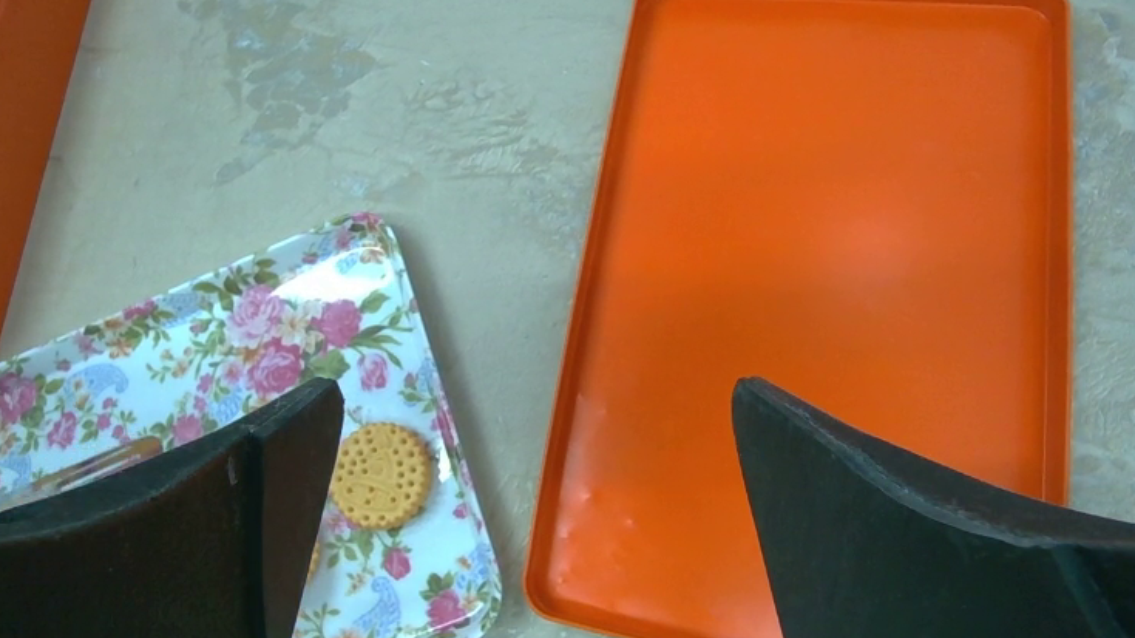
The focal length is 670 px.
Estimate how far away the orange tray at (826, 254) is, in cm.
27.8
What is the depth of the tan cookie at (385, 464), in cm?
29.4
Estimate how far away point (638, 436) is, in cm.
30.0
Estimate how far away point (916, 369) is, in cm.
28.5
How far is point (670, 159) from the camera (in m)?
0.332
